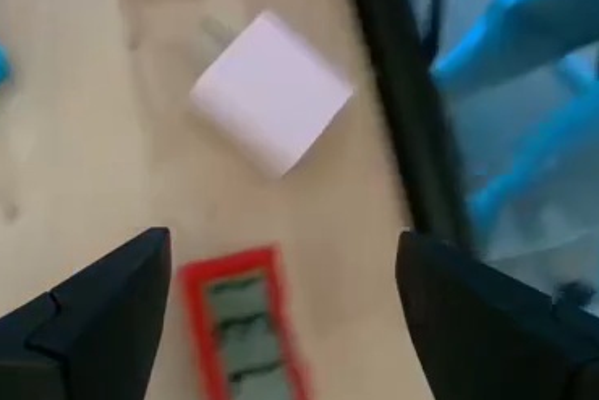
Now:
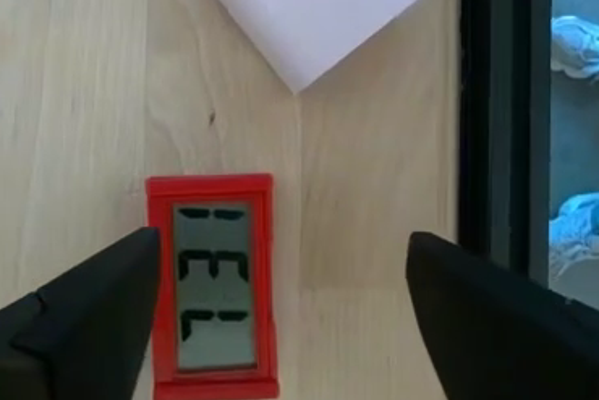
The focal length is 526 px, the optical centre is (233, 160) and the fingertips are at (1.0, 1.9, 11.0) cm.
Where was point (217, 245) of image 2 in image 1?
[243, 311]
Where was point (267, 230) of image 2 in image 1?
[279, 289]
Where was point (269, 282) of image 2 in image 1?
[290, 332]
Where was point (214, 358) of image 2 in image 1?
out of view
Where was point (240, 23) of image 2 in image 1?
[227, 130]
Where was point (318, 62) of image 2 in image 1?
[292, 150]
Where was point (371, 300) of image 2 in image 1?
[370, 329]
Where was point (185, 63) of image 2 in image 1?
[182, 172]
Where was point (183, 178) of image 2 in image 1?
[205, 262]
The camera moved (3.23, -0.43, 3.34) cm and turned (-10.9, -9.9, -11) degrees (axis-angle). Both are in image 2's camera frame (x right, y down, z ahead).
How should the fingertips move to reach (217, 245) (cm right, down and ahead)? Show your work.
In image 1: (243, 311)
Lens distortion: small
Without the rotation = (243, 311) rotated by (10.9, 9.9, 11) degrees = (314, 217)
Disparity in x = 314 − 217 = 97 px
Pixels from centre = 314 − 233 = 81 px
Depth = (focal length × move right − pixels from centre × move ahead) / disparity = (526 × 3.23 − 81 × 3.34) / 97 = (1698.98 − 270.54) / 97 = 1428.44 / 97 = 14.7 cm
Right of the camera = (x − centre x) × depth / focal length = (217 − 233) × 14.7 / 526 = -0.4 cm
Down from the camera = (y − centre y) × depth / focal length = (245 − 160) × 14.7 / 526 = 2.4 cm
Offset = (right, down, depth) − fingertips = (-0.4, 2.4, 14.7) − (1.0, 1.9, 11.0) = (-1.4, 0.5, 3.7) cm
Between the fingers? no
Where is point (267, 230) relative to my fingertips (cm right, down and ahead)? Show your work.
In image 1: (279, 289)
Lens distortion: small
Without the rotation = (279, 289) rotated by (10.9, 9.9, 11) degrees = (354, 204)
Disparity in x = 354 − 267 = 87 px
Pixels from centre = 354 − 233 = 121 px
Depth = (focal length × move right − pixels from centre × move ahead) / disparity = (526 × 3.23 − 121 × 3.34) / 87 = (1698.98 − 404.14) / 87 = 1294.84 / 87 = 14.9 cm
Right of the camera = (x − centre x) × depth / focal length = (267 − 233) × 14.9 / 526 = 1.0 cm
Down from the camera = (y − centre y) × depth / focal length = (230 − 160) × 14.9 / 526 = 2.0 cm
Offset = (right, down, depth) − fingertips = (1.0, 2.0, 14.9) − (1.0, 1.9, 11.0) = (0.0, 0.1, 3.9) cm
Between the fingers? no
